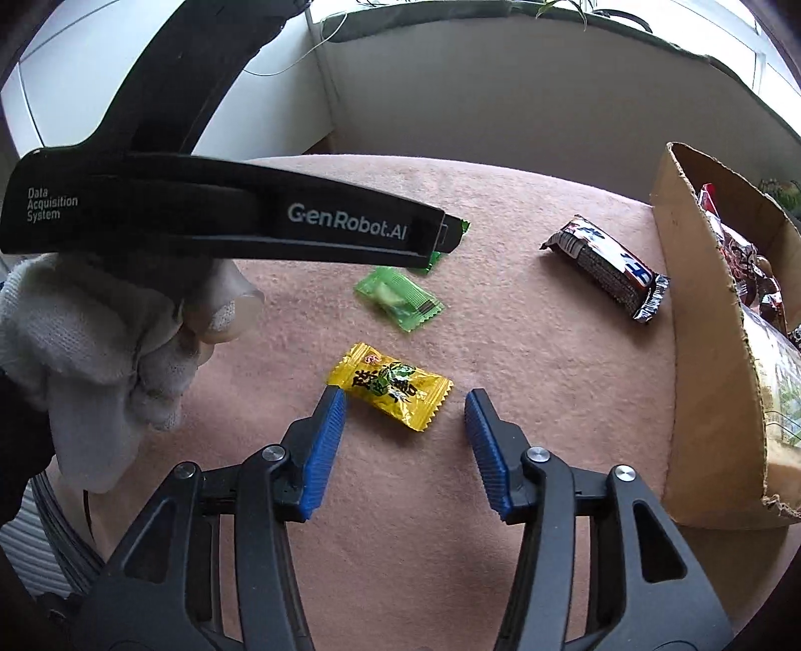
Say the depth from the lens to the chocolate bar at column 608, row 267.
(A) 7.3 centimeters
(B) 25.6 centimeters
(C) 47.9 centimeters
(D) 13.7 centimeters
D
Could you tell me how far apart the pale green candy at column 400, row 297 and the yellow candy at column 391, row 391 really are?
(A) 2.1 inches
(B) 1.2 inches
A
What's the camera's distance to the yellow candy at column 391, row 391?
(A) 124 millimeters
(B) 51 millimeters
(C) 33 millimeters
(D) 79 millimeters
A
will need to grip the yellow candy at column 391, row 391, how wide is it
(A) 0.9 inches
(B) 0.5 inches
A
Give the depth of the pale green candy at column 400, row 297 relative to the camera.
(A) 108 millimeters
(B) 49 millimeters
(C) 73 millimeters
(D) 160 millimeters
D
